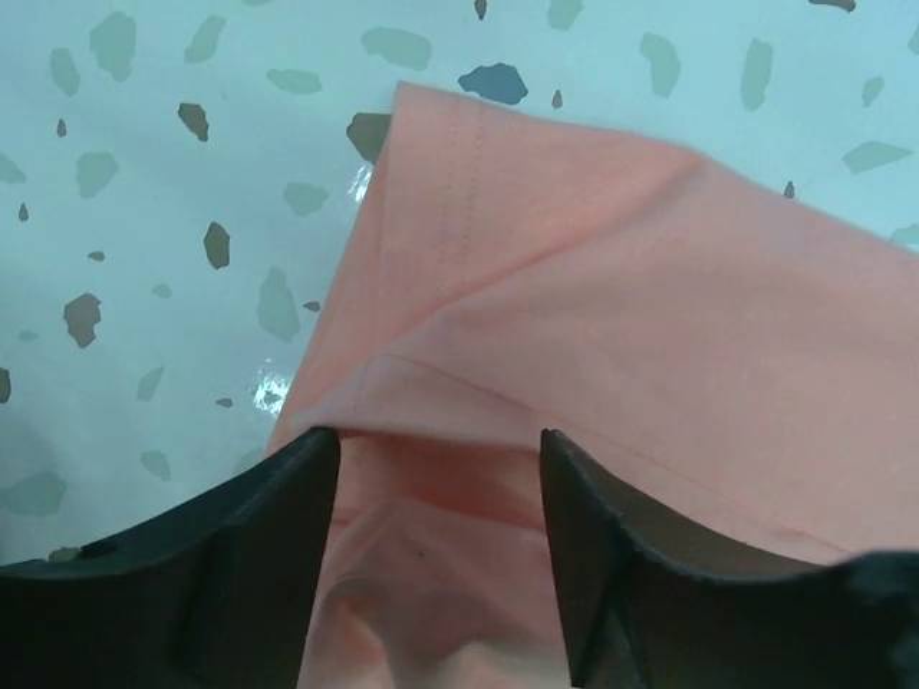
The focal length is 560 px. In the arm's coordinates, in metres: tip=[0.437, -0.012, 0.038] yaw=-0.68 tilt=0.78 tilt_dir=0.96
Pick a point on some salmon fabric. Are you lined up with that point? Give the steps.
Salmon fabric: pixel (598, 286)
Where the gripper would land if lowered vertically: (438, 439)
Offset right in the image ≈ 0.044 m
Offset up in the image ≈ 0.042 m
Image right, in the arm's axes = (cos(yaw), sin(yaw)) = (cos(-0.68), sin(-0.68)) = (0.778, -0.629)
Image up, in the arm's axes = (-sin(yaw), cos(yaw)) = (0.629, 0.778)
Move = offset right × image right + offset up × image up = 0.044 × (0.778, -0.629) + 0.042 × (0.629, 0.778) = (0.061, 0.005) m
New position = tip + move = (0.437, -0.012) + (0.061, 0.005) = (0.498, -0.007) m
Length of the move = √(0.061² + 0.005²) = 0.061 m
Lined up (within 0.02 m)? 0.061 ≥ 0.02, so no
